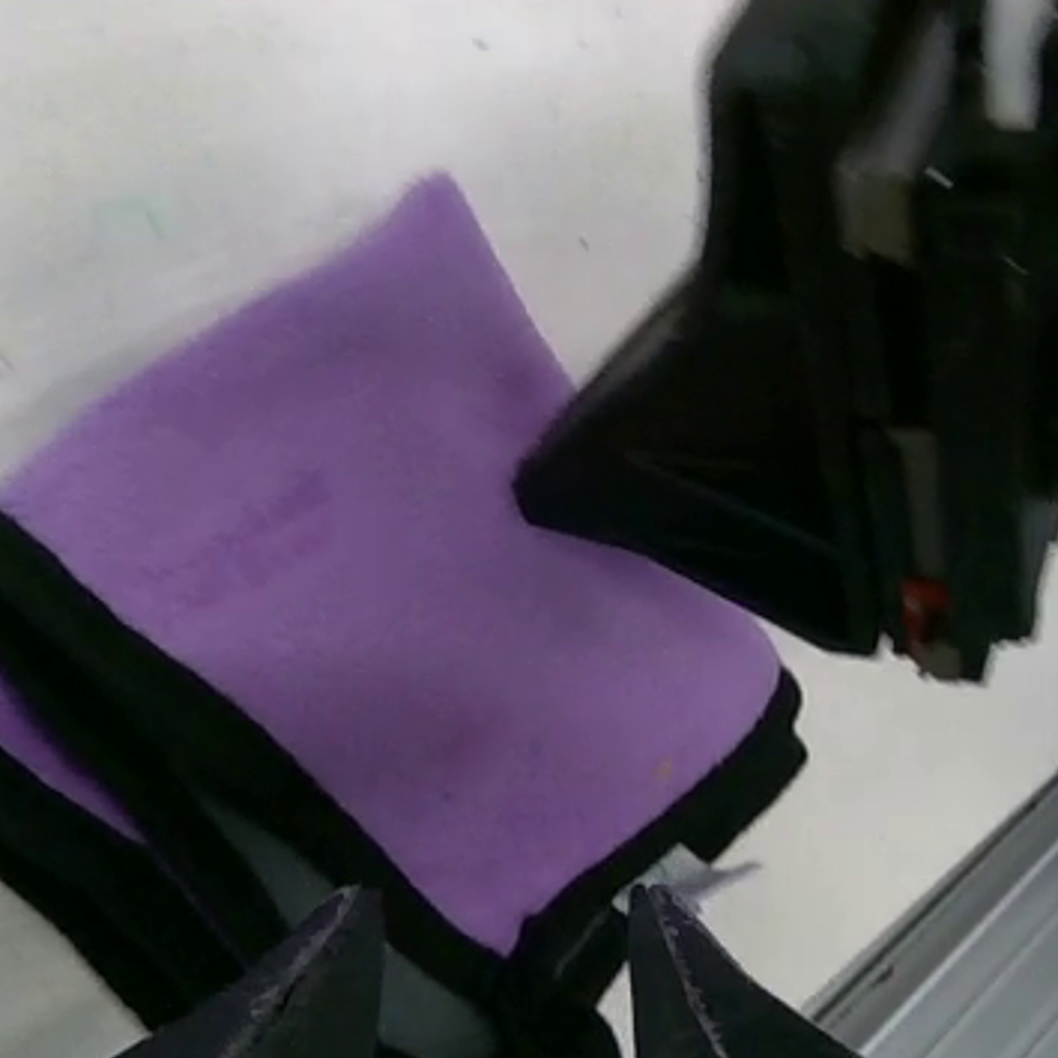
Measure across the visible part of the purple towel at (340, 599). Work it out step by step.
True size ≈ 14.5 cm
Edges: (173, 356), (606, 984)
Apparent size = sqrt((606 - 173)^2 + (984 - 356)^2) = 763 px
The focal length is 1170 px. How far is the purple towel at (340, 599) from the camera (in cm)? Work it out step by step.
Distance from the camera = focal length * true size / apparent size = 1170 * 14.5 / 763 = 22.2 cm
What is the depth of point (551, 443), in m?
0.211
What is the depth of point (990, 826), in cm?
35.9
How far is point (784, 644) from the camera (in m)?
0.309
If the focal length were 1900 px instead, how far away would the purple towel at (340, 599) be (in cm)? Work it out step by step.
Distance from the camera = focal length * true size / apparent size = 1900 * 14.5 / 763 = 36.1 cm
